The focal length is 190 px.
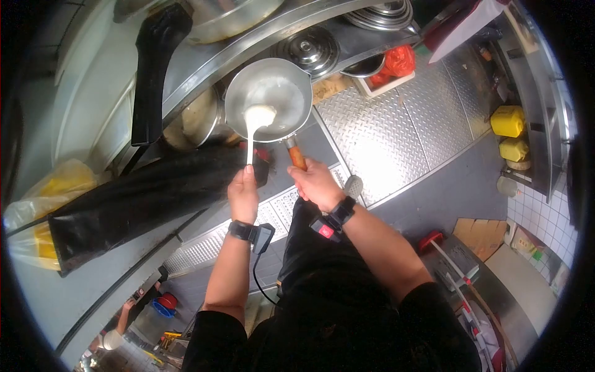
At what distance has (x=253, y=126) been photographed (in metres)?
0.352

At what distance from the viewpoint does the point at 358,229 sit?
333mm

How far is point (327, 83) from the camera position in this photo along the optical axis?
3.099ft

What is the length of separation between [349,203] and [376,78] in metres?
0.731

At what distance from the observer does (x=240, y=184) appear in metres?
0.389

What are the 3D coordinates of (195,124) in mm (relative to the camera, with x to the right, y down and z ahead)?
(-379, -225, 651)

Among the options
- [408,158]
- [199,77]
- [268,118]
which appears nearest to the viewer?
[199,77]

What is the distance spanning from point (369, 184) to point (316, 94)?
2.278 feet

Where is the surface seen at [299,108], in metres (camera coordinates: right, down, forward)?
(0.019, -0.187, 0.460)

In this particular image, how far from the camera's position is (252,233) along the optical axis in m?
0.390

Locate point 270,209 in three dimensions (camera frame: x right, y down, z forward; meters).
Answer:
(-0.162, 0.202, 1.398)

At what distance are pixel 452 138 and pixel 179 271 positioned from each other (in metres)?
2.870

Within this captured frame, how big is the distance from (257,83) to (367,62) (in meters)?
0.488

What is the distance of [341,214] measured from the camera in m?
0.340

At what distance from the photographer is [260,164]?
3.481ft

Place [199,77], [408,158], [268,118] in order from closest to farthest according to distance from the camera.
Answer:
1. [199,77]
2. [268,118]
3. [408,158]

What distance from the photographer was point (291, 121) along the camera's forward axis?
47.1 cm

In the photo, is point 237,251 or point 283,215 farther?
point 283,215

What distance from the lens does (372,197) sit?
1269 millimetres

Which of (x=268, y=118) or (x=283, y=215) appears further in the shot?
(x=283, y=215)

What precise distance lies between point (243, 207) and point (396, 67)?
83.3 cm

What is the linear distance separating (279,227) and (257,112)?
3.814 feet
